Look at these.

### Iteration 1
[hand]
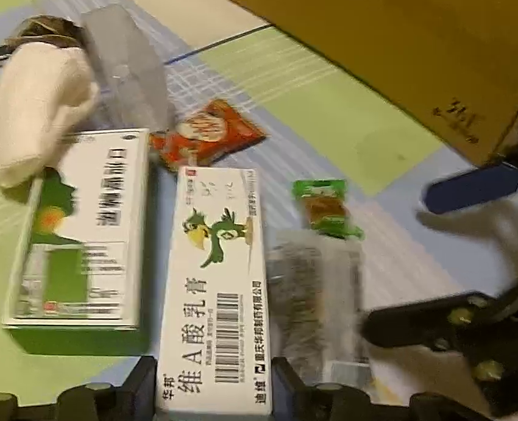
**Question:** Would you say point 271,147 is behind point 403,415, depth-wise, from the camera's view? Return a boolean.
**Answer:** true

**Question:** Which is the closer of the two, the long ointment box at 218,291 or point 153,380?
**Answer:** Point 153,380 is in front.

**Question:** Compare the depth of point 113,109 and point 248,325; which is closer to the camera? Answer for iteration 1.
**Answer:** Point 248,325 is in front.


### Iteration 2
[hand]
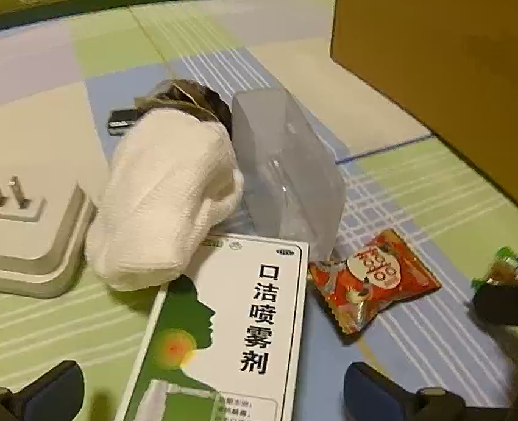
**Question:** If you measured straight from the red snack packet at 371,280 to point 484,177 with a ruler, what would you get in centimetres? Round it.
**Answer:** 15cm

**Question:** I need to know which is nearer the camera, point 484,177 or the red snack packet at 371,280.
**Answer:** The red snack packet at 371,280, it seems.


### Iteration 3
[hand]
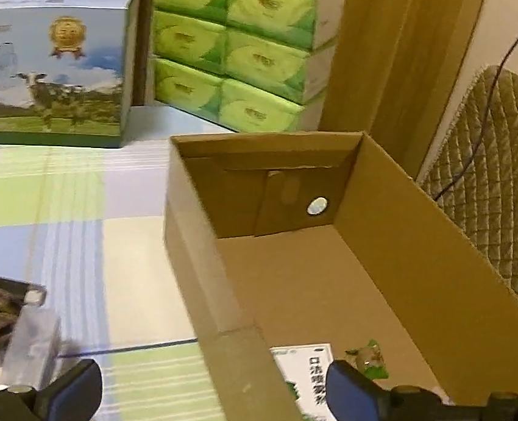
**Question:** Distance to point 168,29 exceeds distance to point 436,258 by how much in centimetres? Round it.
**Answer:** 25cm, approximately.

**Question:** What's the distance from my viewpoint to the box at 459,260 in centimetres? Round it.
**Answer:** Approximately 37cm.

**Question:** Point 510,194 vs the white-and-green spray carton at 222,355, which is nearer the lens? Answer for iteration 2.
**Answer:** Going with the white-and-green spray carton at 222,355.

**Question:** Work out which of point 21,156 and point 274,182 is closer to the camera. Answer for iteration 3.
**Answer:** Point 274,182, it seems.

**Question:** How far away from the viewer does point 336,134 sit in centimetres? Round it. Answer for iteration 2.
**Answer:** Depth: 30cm.

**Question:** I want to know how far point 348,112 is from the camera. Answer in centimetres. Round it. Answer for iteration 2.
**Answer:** Estimated at 33cm.

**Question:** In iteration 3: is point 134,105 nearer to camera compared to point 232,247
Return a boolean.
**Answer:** false

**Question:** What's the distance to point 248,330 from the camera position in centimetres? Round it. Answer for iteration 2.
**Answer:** The depth is 16cm.

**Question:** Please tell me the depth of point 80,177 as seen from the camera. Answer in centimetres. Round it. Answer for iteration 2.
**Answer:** Approximately 26cm.

